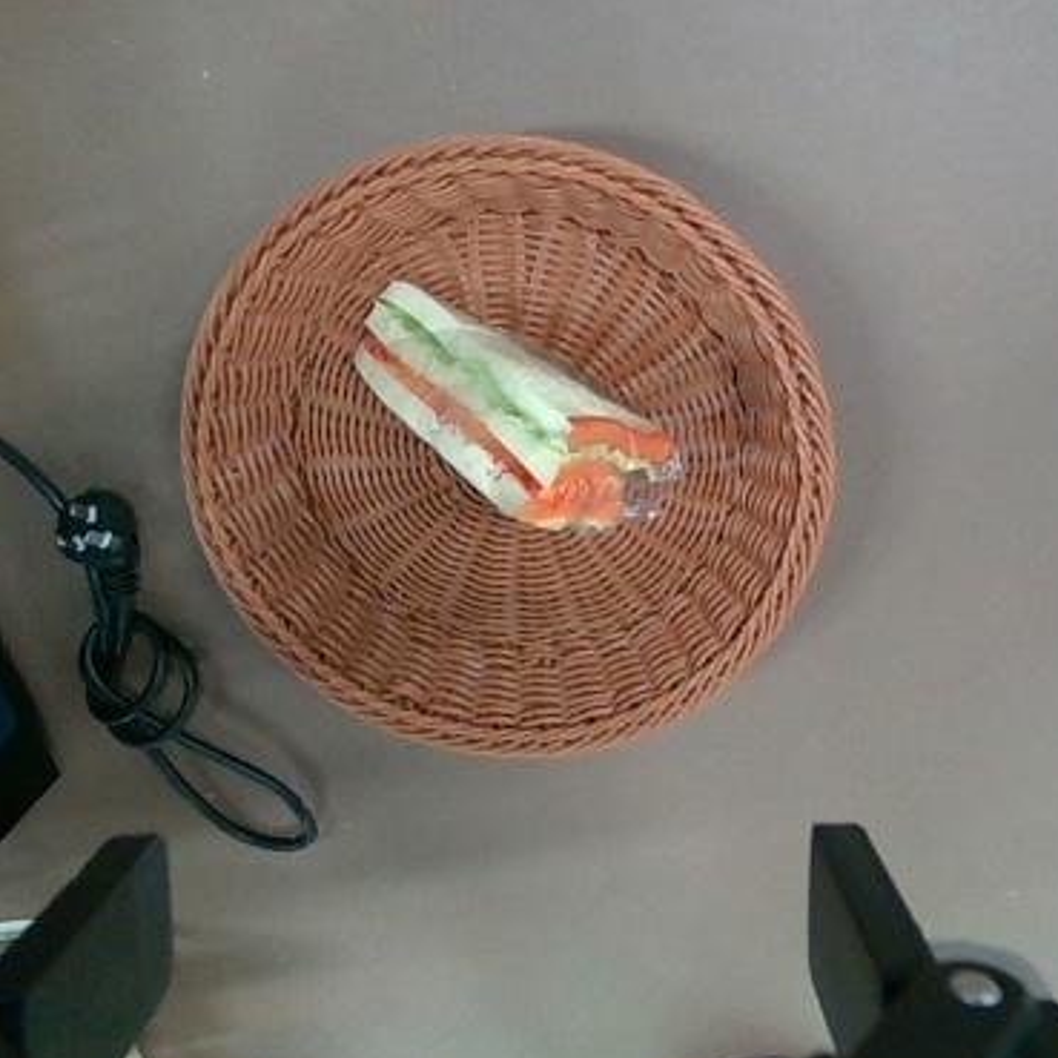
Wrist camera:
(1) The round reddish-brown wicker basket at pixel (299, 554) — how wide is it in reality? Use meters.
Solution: roughly 0.29 m
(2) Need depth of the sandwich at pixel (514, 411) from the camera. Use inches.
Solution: Roughly 17 in from the viewpoint.
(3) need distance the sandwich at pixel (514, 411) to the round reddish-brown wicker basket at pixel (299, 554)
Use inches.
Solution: Best guess: 7 in.
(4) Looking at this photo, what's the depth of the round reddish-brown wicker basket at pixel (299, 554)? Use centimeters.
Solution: It's 54 cm away.
